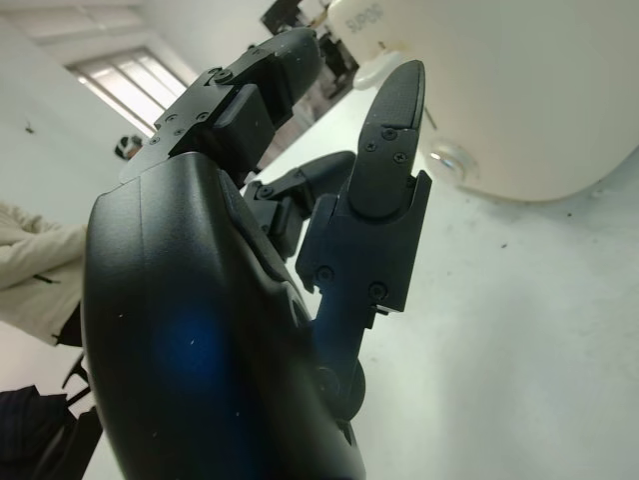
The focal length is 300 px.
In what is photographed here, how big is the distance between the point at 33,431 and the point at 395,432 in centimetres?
129.6

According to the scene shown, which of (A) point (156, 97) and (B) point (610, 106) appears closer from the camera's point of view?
(B) point (610, 106)

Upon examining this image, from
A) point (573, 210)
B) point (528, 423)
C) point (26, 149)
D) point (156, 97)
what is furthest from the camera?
point (156, 97)

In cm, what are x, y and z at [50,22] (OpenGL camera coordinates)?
(-269.2, 215.7, -294.0)

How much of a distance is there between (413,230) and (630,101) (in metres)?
0.150

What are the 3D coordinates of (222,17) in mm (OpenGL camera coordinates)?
(-1106, 2647, -3643)

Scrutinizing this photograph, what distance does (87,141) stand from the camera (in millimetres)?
2824

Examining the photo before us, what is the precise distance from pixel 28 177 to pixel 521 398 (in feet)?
10.832

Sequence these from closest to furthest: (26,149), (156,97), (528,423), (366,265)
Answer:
(366,265) < (528,423) < (26,149) < (156,97)

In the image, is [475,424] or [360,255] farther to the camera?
[475,424]

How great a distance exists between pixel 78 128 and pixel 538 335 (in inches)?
145.05

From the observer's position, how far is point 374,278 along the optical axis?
0.241 ft

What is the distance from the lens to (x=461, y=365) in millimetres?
157

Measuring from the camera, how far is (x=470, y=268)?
7.31 inches

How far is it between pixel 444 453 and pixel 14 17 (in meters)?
4.336

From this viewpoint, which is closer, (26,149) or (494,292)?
(494,292)

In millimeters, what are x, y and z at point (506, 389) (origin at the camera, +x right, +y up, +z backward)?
(91, -73, -137)

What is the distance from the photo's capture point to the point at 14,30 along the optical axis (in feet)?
8.453

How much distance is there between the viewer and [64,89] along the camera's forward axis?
2820mm

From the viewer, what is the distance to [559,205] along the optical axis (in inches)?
6.70

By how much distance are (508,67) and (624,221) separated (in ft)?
0.315

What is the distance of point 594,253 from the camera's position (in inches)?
5.67

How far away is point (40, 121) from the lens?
8.371ft
